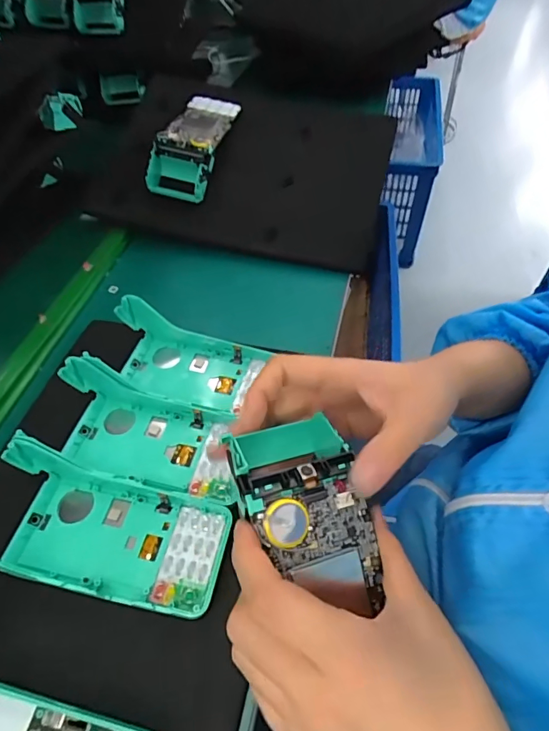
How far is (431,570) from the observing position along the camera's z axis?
0.300 m

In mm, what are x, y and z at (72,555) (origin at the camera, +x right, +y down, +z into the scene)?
(-143, 135, 311)

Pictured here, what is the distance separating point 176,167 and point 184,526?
425 mm

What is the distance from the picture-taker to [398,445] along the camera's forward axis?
246 millimetres

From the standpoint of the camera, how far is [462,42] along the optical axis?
72.15 inches

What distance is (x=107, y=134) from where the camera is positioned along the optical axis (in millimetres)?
576

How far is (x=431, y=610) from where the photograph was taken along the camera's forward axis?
22.4 centimetres

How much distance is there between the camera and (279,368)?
270mm

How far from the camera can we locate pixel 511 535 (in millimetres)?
215

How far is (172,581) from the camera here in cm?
29.7

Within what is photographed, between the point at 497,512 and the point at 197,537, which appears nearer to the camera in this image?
the point at 497,512

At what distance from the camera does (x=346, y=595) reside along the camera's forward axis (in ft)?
0.811

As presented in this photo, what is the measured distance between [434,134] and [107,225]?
159.8 centimetres

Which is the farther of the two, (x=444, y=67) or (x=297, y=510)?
(x=444, y=67)

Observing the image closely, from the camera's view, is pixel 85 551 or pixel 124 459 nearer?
pixel 85 551

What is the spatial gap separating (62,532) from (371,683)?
0.798ft

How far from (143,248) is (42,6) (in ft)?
1.391

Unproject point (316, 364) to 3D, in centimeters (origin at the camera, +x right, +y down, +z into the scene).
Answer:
(2.6, -0.1, 27.6)

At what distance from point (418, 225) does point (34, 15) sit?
1226 millimetres

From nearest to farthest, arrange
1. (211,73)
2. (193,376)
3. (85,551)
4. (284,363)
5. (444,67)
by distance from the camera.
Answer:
(284,363) < (85,551) < (193,376) < (211,73) < (444,67)

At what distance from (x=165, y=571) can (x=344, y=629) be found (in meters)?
0.161

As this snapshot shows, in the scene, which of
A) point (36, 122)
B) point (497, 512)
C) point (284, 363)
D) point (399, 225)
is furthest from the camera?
point (399, 225)

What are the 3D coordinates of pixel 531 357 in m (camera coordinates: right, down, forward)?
(0.197, -0.006, 0.335)
